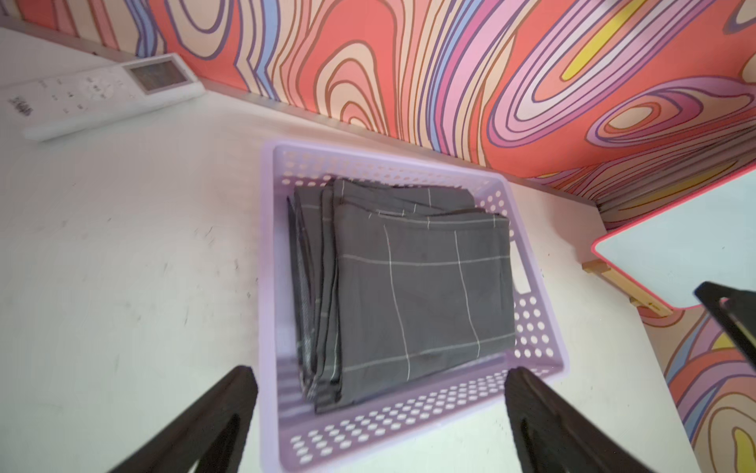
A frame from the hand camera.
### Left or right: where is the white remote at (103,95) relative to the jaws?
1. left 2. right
1

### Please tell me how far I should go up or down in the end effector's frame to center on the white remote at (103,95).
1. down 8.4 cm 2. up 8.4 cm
2

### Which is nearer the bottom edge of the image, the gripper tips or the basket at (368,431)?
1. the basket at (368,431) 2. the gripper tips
1

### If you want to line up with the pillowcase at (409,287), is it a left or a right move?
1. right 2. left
1

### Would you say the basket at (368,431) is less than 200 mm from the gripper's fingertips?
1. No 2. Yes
2

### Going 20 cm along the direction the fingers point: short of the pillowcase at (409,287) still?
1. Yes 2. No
2

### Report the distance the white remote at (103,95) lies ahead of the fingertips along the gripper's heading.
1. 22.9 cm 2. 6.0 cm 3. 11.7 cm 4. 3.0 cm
1

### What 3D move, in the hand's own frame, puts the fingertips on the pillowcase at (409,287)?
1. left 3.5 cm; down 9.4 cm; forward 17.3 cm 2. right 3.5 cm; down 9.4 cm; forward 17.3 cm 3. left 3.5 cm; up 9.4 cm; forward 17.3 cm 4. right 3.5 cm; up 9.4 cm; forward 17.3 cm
2

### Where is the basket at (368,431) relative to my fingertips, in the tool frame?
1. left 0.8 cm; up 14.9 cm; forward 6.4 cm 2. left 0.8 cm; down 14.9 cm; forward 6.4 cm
2

